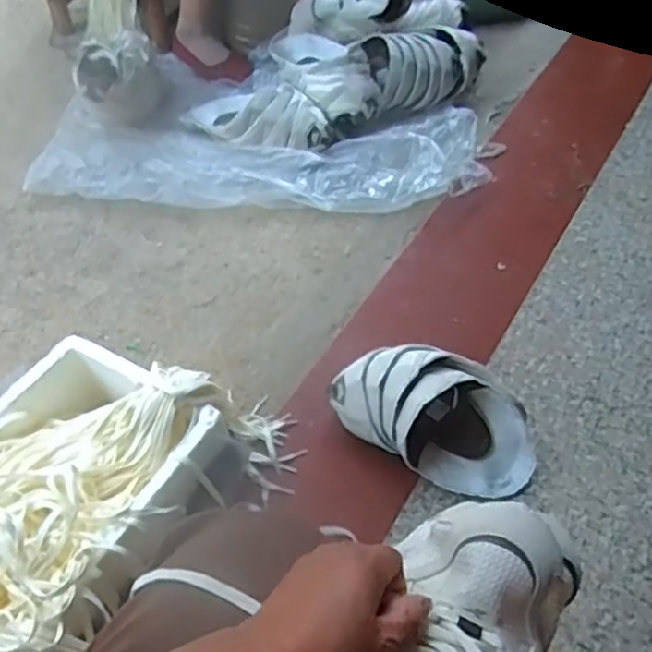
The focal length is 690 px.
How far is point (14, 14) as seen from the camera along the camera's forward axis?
1685 mm

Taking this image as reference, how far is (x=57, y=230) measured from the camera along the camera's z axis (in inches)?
48.76

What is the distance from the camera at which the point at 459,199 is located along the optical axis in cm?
127.9

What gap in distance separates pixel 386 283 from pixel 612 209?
479 millimetres

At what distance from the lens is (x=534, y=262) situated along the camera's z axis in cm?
119.0

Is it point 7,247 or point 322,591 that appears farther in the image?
point 7,247

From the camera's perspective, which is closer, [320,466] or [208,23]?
[320,466]

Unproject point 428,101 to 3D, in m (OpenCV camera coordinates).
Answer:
(0.209, -0.456, 1.399)

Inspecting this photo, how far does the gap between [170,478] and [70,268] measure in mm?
579

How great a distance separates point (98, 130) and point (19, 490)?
2.731 feet

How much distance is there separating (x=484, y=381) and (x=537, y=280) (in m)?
0.338

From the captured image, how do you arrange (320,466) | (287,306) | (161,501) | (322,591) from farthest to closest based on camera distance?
(287,306) > (320,466) > (161,501) > (322,591)

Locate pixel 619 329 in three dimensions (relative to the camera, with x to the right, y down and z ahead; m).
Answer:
(0.476, 0.005, 1.120)

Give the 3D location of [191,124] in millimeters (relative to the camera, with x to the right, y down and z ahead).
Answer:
(-270, -405, 1383)

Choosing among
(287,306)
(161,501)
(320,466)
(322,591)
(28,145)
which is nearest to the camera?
(322,591)

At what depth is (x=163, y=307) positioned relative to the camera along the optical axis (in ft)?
3.726

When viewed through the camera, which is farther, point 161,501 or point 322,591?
point 161,501

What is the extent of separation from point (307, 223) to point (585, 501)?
0.652 meters

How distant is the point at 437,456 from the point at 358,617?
23.67 inches

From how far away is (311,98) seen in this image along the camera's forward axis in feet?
4.383

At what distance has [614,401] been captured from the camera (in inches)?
40.98

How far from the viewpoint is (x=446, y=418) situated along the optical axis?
37.05 inches

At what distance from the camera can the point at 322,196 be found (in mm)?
1265
